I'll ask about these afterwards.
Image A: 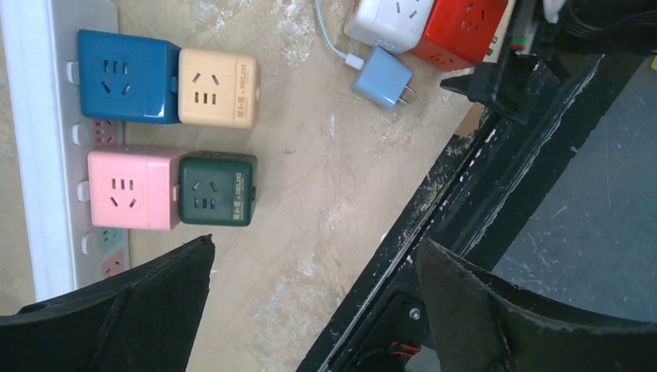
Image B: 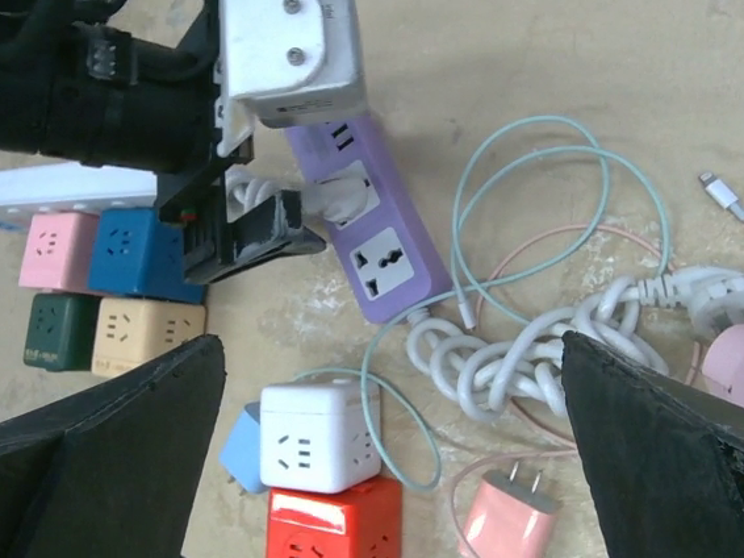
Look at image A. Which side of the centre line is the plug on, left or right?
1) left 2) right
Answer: 1
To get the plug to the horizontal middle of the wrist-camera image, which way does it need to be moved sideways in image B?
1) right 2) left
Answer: 2
